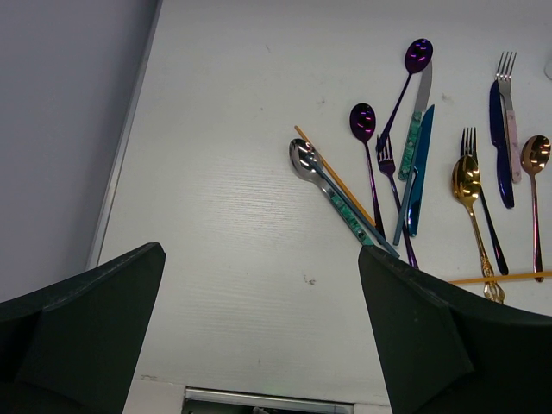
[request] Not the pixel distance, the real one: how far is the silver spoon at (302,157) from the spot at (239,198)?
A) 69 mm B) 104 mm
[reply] B) 104 mm
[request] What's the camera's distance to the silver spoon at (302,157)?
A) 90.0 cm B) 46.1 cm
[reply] B) 46.1 cm
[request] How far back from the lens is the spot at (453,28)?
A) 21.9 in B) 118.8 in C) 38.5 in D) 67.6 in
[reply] A) 21.9 in
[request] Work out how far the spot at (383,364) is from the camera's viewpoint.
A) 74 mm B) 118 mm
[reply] B) 118 mm
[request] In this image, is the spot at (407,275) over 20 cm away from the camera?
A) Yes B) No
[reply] B) No
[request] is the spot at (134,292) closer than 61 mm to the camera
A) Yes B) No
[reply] B) No
